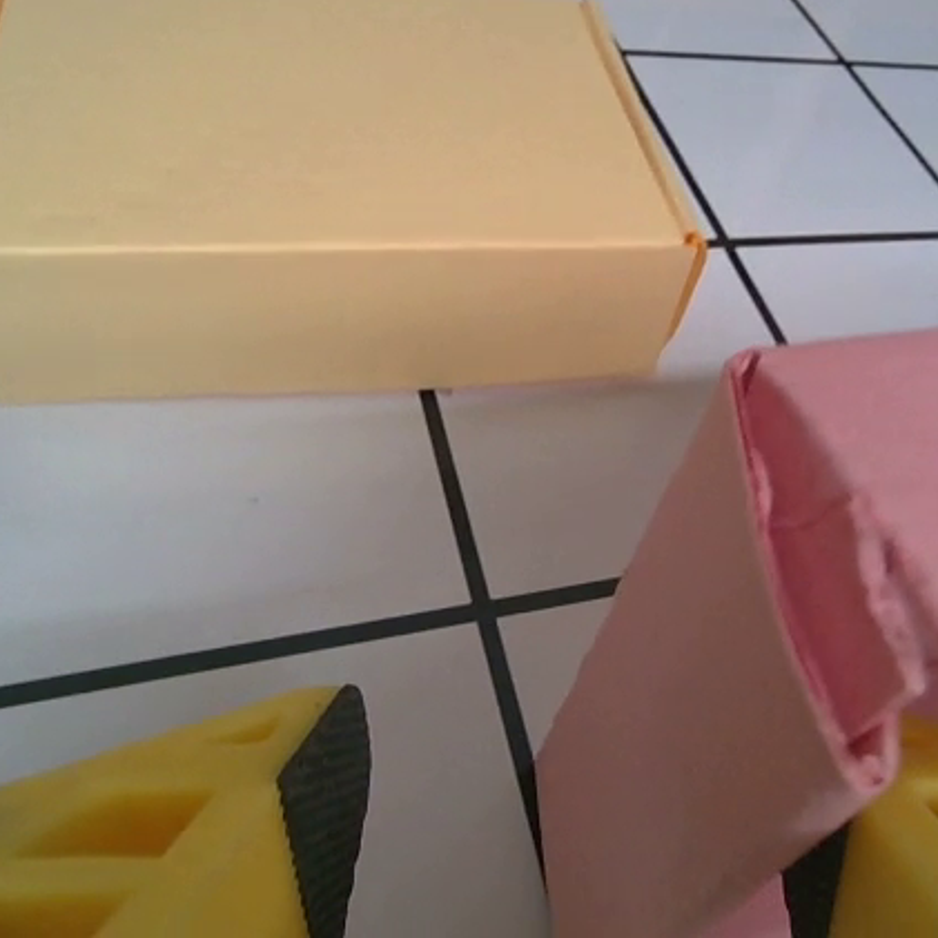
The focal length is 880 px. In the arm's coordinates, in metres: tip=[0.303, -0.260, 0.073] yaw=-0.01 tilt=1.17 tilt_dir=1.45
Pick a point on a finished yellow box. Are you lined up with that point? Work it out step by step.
Finished yellow box: pixel (292, 159)
Spot straight below the gripper: (466, 872)
Gap right in the picture ~ -0.051 m
Gap up in the picture ~ 0.120 m
Picture right, in the arm's axes = (cos(yaw), sin(yaw)) = (cos(-0.01), sin(-0.01)) = (1.000, -0.010)
Picture up, in the arm's axes = (-sin(yaw), cos(yaw)) = (0.010, 1.000)
Move = gap right * picture right + gap up * picture up = -0.051 * (1.000, -0.010) + 0.120 * (0.010, 1.000) = (-0.050, 0.121) m
Goal = tip + move = (0.303, -0.260) + (-0.050, 0.121) = (0.253, -0.139) m
Distance to move = sqrt((-0.050)**2 + 0.121**2) = 0.131 m
Lined up (within 0.02 m)? 0.131 >= 0.02, so no
